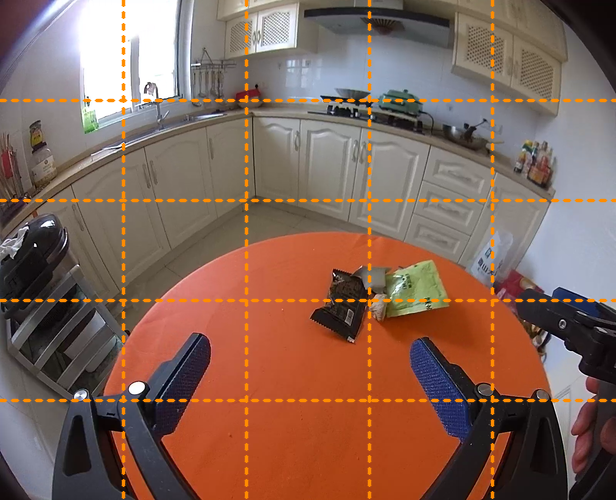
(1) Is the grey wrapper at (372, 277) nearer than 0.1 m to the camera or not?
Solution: No.
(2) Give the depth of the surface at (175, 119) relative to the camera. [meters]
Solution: It's roughly 1.572 m from the lens.
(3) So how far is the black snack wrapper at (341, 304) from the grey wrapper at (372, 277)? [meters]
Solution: Close to 0.071 m.
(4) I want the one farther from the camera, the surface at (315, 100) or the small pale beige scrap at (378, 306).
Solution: It's the surface at (315, 100).
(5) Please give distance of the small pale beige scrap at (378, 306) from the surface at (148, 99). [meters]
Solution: Looks like 2.199 m.
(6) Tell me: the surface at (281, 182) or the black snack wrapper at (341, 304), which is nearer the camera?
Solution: It looks like the black snack wrapper at (341, 304) is nearer.
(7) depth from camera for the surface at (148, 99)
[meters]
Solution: The camera is 1.354 m from the surface at (148, 99).
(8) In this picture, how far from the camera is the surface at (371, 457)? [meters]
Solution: I'd estimate 0.191 m.
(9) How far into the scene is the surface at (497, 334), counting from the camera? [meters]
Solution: Roughly 0.302 m from the viewpoint.
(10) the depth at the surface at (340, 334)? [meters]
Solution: 0.307 m or so.
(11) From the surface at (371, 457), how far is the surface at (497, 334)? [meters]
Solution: That's roughly 0.285 m.
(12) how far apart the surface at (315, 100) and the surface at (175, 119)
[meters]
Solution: It comes to 1.288 m.
